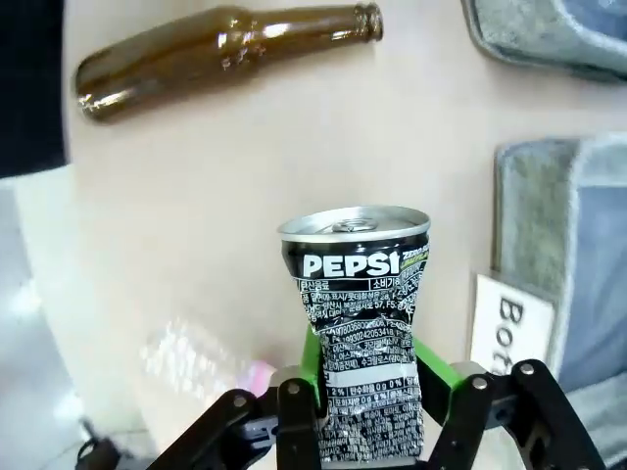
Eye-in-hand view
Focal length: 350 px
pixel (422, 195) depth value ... 23 centimetres
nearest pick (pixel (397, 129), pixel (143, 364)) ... pixel (397, 129)
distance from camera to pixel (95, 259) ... 25 centimetres
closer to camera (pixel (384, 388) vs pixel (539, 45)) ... pixel (384, 388)
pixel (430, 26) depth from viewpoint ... 20 centimetres
